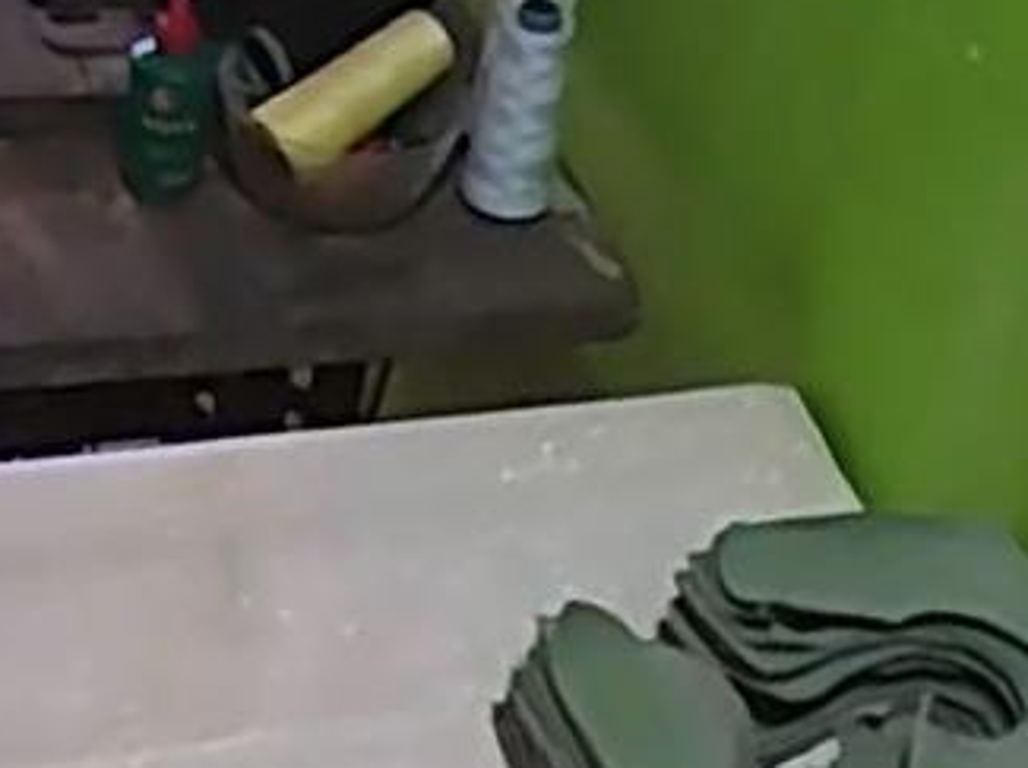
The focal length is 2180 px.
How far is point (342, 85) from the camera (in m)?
1.046
